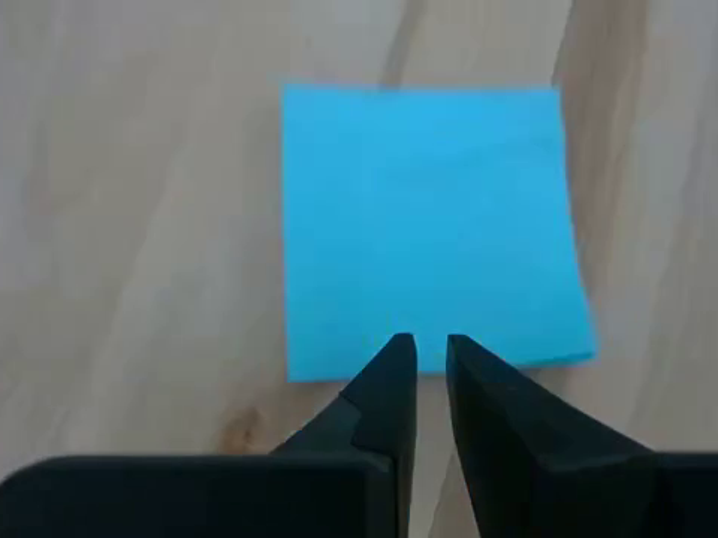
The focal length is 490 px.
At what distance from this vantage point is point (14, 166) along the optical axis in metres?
0.132

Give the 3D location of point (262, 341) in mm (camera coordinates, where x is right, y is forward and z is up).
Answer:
(-25, 131, -19)

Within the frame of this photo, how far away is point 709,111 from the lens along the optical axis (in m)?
0.146

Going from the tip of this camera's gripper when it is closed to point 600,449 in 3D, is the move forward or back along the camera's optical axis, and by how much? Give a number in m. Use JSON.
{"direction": "back", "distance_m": 0.052}

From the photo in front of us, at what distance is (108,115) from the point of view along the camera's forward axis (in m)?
0.135

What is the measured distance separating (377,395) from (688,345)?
4.50 inches

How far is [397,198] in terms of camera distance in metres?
0.128

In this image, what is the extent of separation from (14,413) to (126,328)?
33 millimetres

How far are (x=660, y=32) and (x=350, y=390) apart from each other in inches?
6.06

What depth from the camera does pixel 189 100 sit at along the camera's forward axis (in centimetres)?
13.7

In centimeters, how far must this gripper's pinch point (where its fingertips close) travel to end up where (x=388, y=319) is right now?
2.1

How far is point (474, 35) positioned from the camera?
144 millimetres

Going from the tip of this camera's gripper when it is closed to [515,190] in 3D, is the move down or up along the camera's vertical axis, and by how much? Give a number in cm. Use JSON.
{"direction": "up", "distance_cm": 4.1}

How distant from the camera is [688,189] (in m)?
0.143

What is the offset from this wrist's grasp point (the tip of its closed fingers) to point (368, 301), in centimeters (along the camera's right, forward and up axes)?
(-1.4, 1.7, 1.2)

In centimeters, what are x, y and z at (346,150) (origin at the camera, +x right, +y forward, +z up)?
(-0.3, 13.0, 3.2)

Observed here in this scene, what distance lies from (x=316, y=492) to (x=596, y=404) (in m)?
0.123

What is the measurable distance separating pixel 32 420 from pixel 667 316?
0.176 metres

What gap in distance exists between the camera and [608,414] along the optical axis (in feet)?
0.439

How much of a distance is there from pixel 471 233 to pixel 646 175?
6.4 centimetres

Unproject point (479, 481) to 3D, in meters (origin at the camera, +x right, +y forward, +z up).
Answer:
(0.021, 0.082, -0.037)

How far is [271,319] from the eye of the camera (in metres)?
0.132
